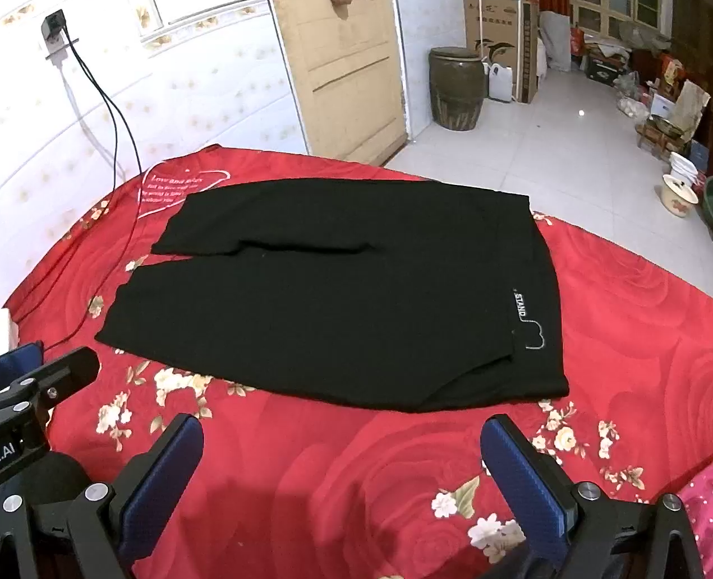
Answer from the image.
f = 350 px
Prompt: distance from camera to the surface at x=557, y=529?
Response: 5.6 cm.

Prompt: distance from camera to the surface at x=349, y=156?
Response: 143.8 cm.

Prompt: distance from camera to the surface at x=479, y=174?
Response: 159.2 cm.

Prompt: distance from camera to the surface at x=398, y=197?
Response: 50.0 cm.

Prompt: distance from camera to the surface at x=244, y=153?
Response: 74.7 cm.

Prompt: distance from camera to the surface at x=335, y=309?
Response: 38.0 cm.

